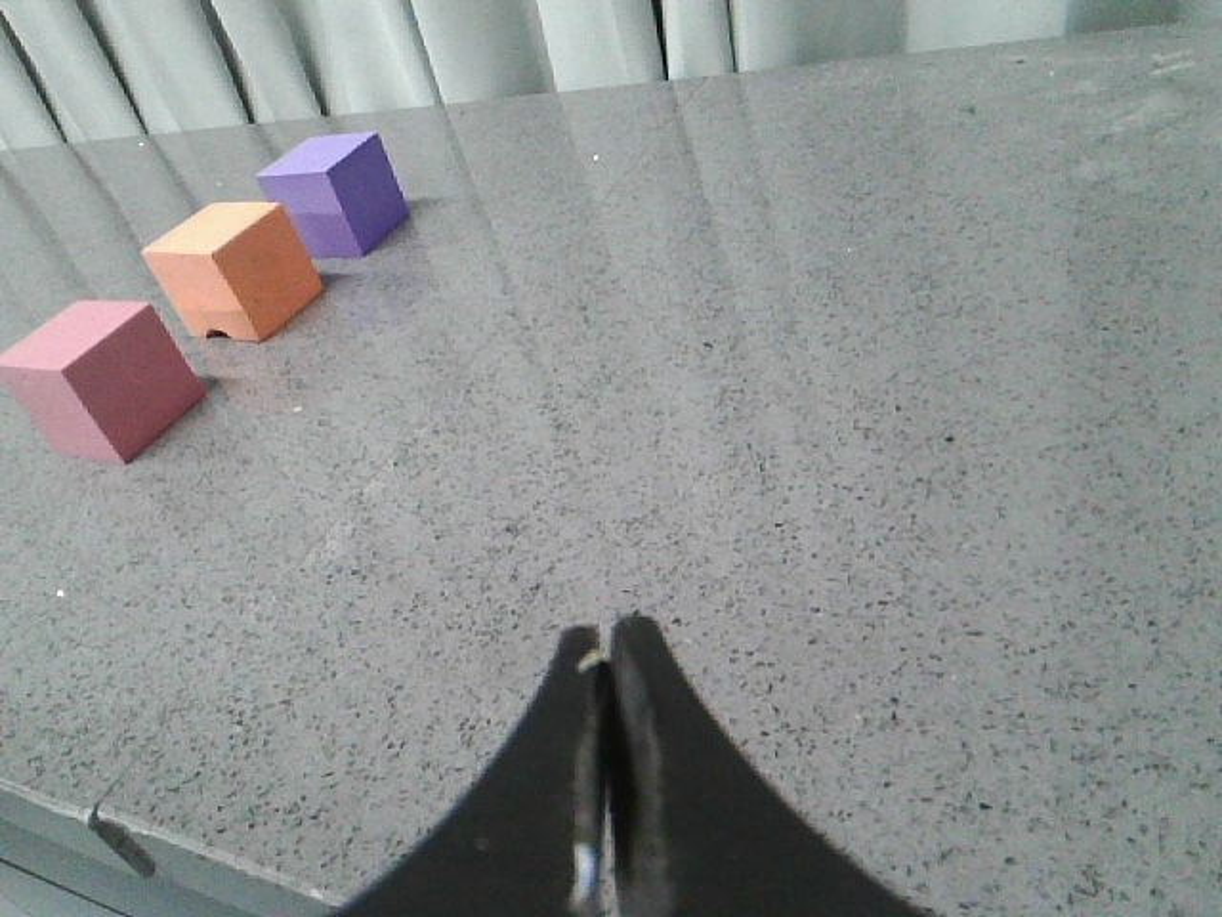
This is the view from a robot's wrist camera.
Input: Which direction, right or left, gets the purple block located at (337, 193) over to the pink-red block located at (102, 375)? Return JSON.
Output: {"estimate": "left"}
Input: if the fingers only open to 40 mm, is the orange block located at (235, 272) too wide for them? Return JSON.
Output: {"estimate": true}
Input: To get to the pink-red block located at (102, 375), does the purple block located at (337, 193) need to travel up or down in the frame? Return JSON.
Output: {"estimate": "down"}
